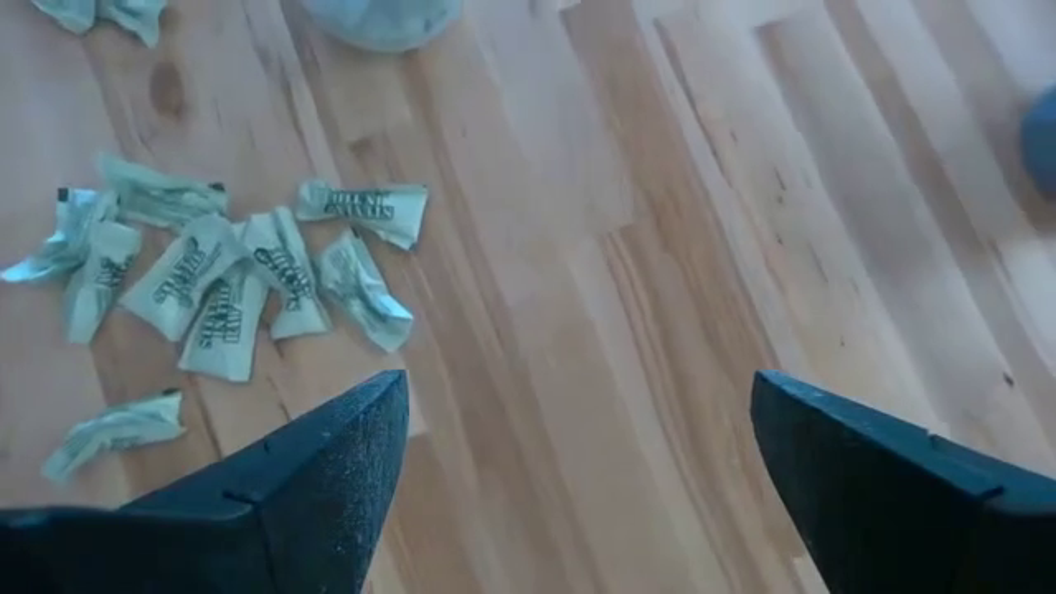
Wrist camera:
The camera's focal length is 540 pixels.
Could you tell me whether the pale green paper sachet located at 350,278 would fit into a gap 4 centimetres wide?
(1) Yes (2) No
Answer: 1
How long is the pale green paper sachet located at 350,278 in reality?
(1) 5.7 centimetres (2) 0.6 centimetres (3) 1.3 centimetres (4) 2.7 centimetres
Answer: 1
